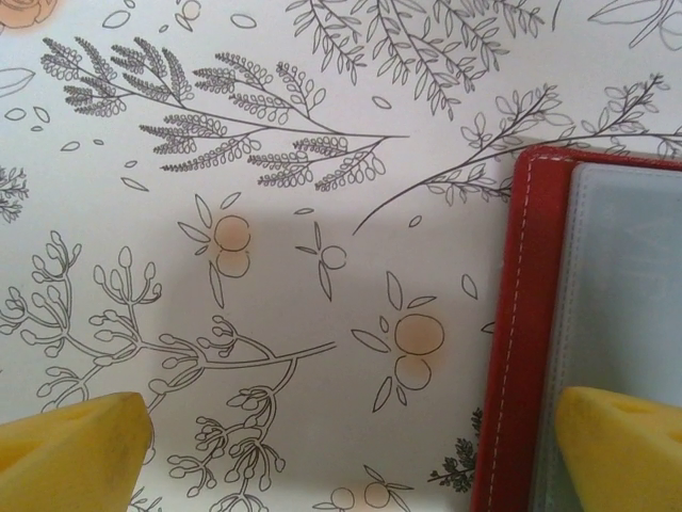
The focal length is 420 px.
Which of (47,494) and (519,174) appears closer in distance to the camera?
(47,494)

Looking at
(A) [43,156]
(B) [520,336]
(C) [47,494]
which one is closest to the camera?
(C) [47,494]

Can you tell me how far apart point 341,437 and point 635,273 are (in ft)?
0.27

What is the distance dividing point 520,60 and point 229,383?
118 millimetres

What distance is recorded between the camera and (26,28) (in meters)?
0.13

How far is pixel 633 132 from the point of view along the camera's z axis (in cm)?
10.6

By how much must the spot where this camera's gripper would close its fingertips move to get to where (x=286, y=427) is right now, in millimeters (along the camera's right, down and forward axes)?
(-18, 12, 18)

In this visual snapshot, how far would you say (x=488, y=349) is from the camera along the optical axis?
10.7 centimetres

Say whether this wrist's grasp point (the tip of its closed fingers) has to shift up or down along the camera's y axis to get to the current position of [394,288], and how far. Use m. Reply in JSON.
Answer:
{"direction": "up", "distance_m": 0.026}

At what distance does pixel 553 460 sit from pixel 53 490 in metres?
0.10

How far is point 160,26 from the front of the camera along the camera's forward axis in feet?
0.40

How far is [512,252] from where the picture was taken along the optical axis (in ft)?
0.34

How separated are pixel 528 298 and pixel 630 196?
0.03m

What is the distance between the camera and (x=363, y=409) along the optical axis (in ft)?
0.36

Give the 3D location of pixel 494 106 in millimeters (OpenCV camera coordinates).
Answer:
(40, -40, 110)

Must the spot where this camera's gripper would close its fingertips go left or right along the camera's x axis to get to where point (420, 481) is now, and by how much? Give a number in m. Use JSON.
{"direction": "right", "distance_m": 0.018}

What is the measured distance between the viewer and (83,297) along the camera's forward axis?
12.0 cm

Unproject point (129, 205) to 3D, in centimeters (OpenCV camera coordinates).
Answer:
(-6.3, -1.5, 12.0)

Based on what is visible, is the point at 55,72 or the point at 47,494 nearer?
the point at 47,494

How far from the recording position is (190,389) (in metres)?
0.12

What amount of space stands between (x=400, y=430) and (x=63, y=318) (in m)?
0.10

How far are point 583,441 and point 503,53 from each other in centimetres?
9.6

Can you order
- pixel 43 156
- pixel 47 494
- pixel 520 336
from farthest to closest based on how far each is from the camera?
pixel 43 156
pixel 520 336
pixel 47 494

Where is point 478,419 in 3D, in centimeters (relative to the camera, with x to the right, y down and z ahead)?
(3.5, 4.2, 10.6)

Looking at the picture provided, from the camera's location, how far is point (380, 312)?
0.11 m

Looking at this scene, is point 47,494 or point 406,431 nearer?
point 47,494

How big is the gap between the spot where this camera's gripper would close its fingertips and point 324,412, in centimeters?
2.0
